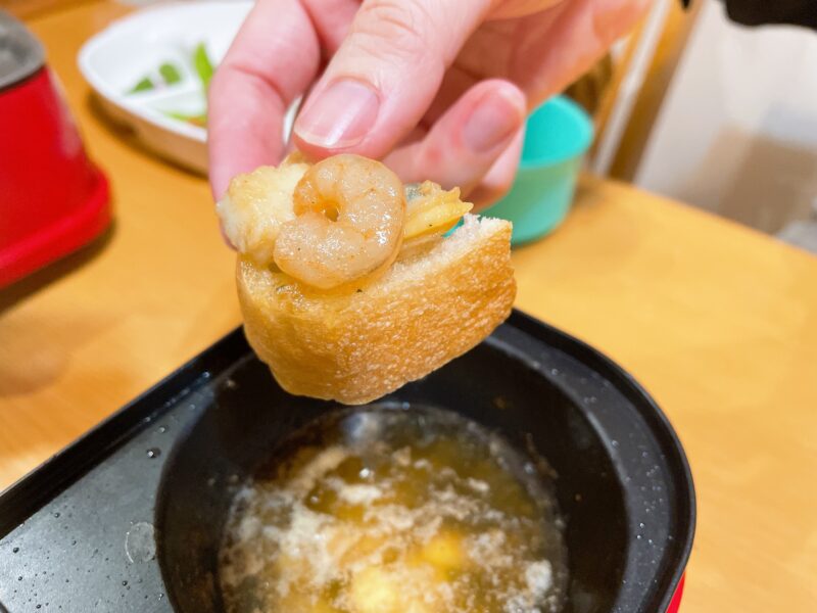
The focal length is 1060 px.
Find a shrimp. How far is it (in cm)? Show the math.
Position in the image: (342, 223)
Opposite edges: (296, 278), (386, 168)
Apparent span = √((386 − 296)² + (278 − 168)²) = 142 px
True span ≈ 2.7 cm
Distance = focal length × true span ÷ apparent span = 1060 × 2.7 ÷ 142 = 20.2 cm
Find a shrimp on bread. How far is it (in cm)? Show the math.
Position in the image: (362, 275)
Opposite edges: (225, 232), (511, 308)
Apparent span = √((511 − 225)² + (308 − 232)²) = 296 px
True span ≈ 5.9 cm
Distance = focal length × true span ÷ apparent span = 1060 × 5.9 ÷ 296 = 21.1 cm
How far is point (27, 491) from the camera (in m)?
0.208
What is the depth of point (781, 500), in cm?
26.1
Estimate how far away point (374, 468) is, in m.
0.256
